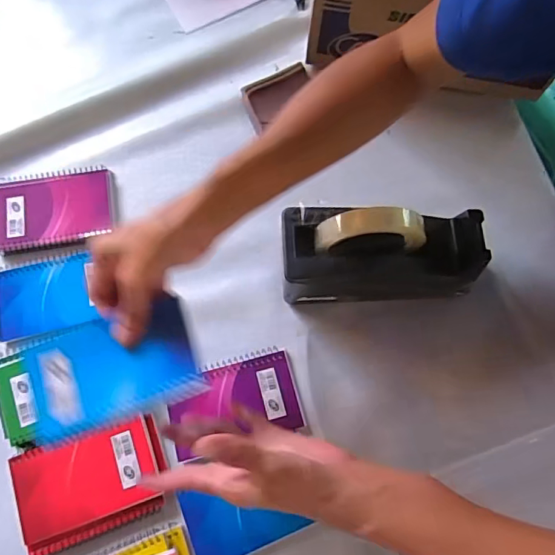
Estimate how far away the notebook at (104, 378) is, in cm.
37.0
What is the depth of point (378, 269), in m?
0.436
